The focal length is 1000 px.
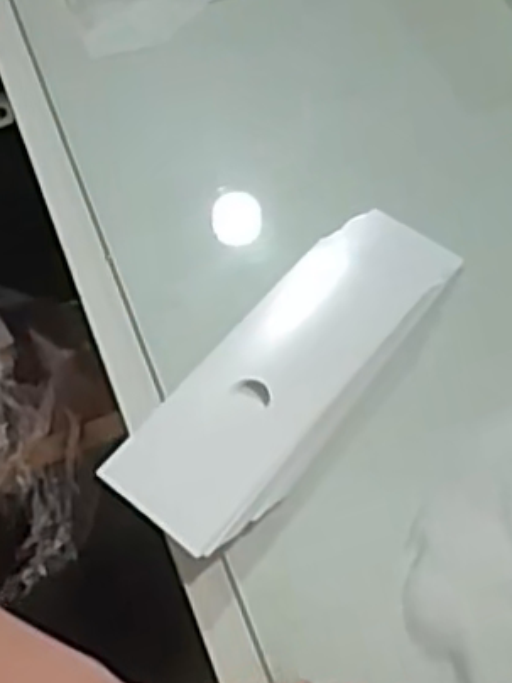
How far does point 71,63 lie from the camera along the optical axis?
538 millimetres

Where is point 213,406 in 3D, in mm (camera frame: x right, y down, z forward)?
(-17, 26, 415)

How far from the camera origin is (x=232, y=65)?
558mm

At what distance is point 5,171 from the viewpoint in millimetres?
726

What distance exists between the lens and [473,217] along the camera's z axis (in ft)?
1.906

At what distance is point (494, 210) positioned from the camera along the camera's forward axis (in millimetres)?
579

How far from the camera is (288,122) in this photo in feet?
1.847

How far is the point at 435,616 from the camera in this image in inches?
15.49

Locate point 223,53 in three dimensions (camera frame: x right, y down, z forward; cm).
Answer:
(-1.9, -16.5, 55.7)

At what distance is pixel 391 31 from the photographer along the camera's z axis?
567 millimetres

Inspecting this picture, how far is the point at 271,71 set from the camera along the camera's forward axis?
1.835 ft
